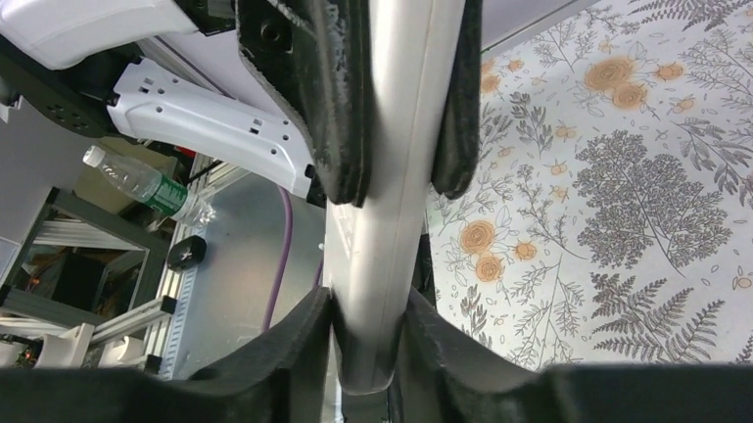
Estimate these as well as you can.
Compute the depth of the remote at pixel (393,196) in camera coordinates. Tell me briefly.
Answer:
Depth: 3.7 inches.
